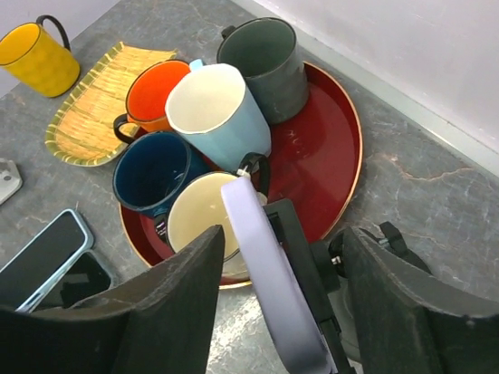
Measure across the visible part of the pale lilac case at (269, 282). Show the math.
Physical size ≈ 1.3 cm
Endpoints: (254, 290), (292, 272)
Apparent size = √((292 − 254)² + (290 − 272)²) = 42 px
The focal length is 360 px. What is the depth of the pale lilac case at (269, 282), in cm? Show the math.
Depth = focal length × physical size ÷ apparent size = 360 × 1.3 ÷ 42 = 11.1 cm
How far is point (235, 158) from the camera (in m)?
0.359
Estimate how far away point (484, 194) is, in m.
0.339
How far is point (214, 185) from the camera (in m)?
0.322
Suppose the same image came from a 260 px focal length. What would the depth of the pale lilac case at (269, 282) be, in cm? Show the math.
Depth = focal length × physical size ÷ apparent size = 260 × 1.3 ÷ 42 = 8.0 cm
